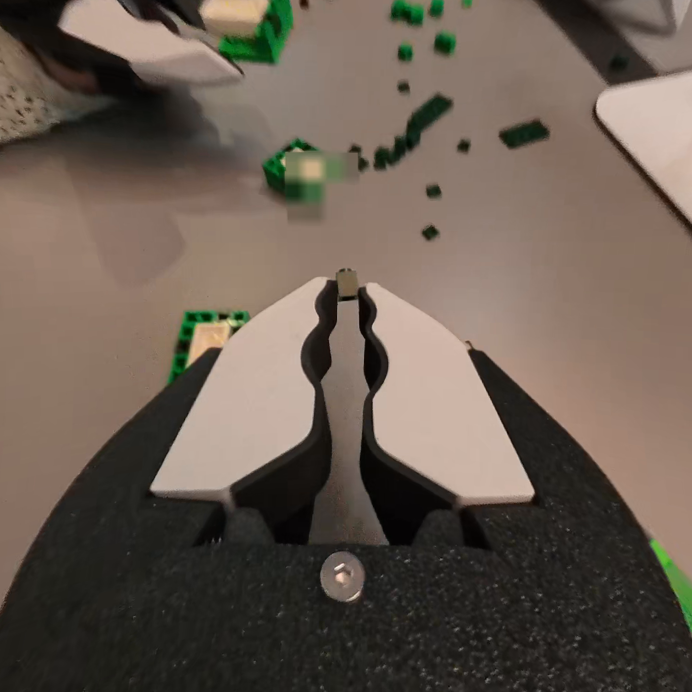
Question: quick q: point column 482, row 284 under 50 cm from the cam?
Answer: yep

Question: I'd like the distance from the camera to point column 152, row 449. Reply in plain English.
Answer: The estimated depth of point column 152, row 449 from the camera is 7.2 cm.

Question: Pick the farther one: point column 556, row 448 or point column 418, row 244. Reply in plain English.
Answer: Comparing how far point column 556, row 448 and point column 418, row 244 are from the camera, the farther is point column 418, row 244.

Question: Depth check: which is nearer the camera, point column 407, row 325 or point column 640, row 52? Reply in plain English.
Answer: For point column 407, row 325 versus point column 640, row 52, closer to the camera is point column 407, row 325.

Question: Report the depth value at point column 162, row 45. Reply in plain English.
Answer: Measured from the camera, point column 162, row 45 is 18.3 cm away.

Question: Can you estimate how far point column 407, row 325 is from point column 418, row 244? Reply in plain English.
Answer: Point column 407, row 325 lies at a distance from point column 418, row 244 of about 13.7 cm.

